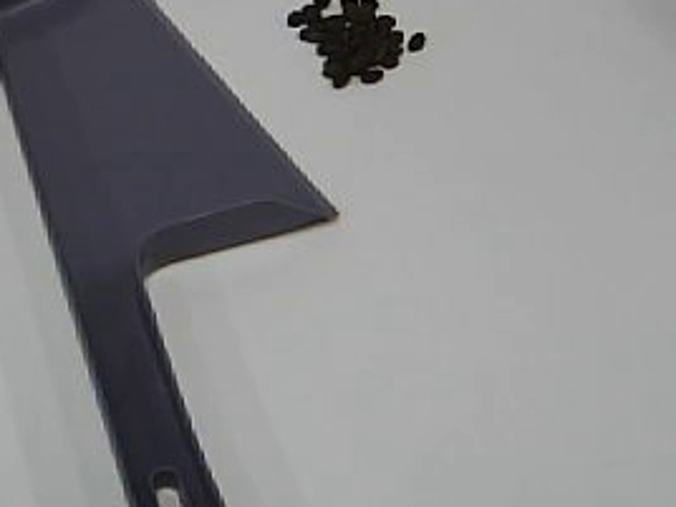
From where the camera stands, is the spot at pixel x=180, y=76 or the spot at pixel x=36, y=273 closer?
spot at pixel x=36, y=273

From where the camera stands, is the spot at pixel x=225, y=87 or the spot at pixel x=314, y=455 closer?
spot at pixel x=314, y=455

From where the camera stands, is the spot at pixel x=129, y=505 or the spot at pixel x=71, y=74 closer?
spot at pixel x=129, y=505

What is the distance between the spot at pixel x=503, y=16 and the spot at pixel x=129, y=505, measured point to point? (in cm) Digits only.
32.1

From the camera, how far is the spot at pixel x=503, y=16? (in cm) Digits only.
62.1

Estimate the real-world distance between the spot at pixel x=36, y=273 and the spot at pixel x=314, y=455. (in cm) Digits only.
14.2

How far off is the spot at pixel x=225, y=87 from the spot at pixel x=71, y=74? (in cm) Digits only.
7.4

